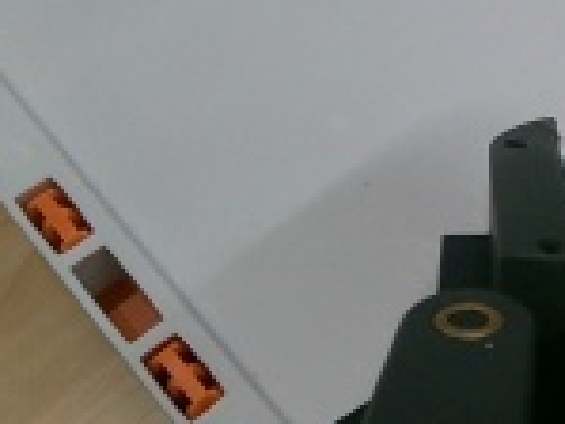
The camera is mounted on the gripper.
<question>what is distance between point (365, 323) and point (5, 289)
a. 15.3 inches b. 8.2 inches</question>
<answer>b</answer>
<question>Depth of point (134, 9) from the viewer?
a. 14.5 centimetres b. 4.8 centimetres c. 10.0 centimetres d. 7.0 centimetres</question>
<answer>a</answer>
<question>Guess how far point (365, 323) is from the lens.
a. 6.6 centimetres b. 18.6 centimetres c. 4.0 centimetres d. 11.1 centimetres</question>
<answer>d</answer>
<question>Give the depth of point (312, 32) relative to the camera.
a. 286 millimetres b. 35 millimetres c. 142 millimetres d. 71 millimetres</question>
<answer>c</answer>
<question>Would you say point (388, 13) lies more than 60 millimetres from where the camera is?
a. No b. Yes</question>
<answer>b</answer>
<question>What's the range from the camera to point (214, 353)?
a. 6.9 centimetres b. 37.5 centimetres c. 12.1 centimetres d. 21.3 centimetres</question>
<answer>c</answer>
